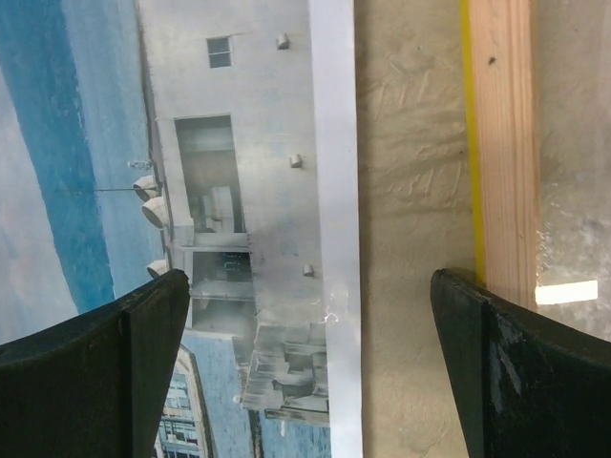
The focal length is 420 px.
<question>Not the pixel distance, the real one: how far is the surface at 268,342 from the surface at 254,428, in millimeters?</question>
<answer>45 mm</answer>
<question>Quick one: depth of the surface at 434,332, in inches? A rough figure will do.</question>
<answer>6 in</answer>
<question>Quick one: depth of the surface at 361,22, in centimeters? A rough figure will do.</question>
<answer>13 cm</answer>
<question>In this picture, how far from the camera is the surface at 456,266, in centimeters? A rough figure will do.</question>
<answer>15 cm</answer>
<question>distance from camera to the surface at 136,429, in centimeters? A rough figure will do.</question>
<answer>11 cm</answer>
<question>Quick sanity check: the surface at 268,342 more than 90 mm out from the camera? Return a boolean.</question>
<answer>true</answer>
